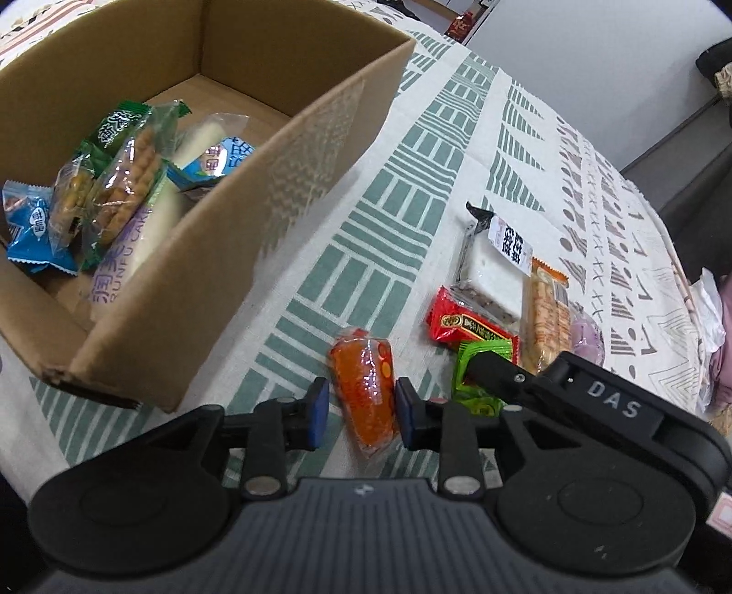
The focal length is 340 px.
the spot at (433,36) behind the spot at (254,109) (depth) (cm)	20.5
point-to-point distance the spot at (554,69)–the spot at (167,328) (cm)	157.8
extra depth of the spot at (511,356) over the spot at (246,421) (cm)	9.3
measured depth of the spot at (493,143) (cm)	30.4
the spot at (554,69) depth estimate (cm)	98.6
camera range to the spot at (167,328) (cm)	7.4
